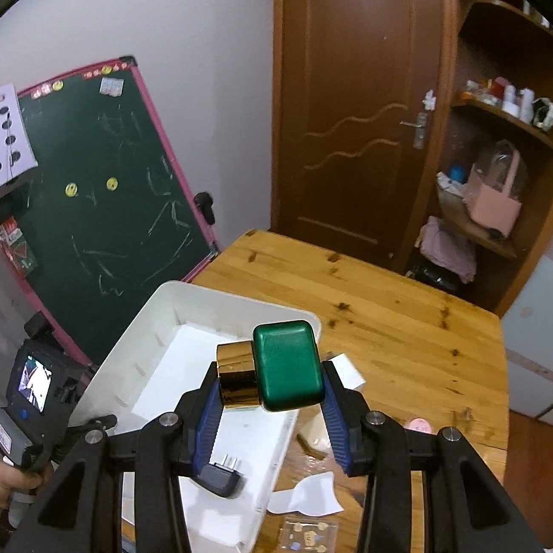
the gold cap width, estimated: 0.016m
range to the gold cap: 0.107m
